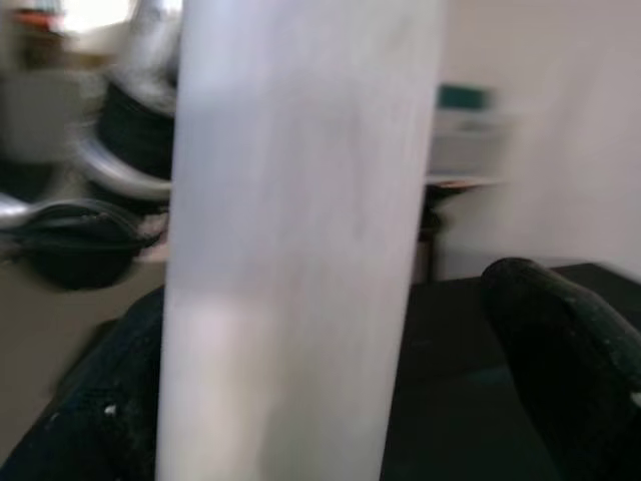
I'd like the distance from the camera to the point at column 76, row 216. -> 248 mm
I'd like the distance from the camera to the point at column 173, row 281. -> 61 mm
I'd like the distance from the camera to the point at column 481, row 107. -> 798 mm
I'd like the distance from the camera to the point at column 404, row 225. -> 63 mm
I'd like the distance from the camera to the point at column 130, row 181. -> 241 mm
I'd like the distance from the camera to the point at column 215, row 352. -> 57 mm
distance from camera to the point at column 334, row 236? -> 56 mm
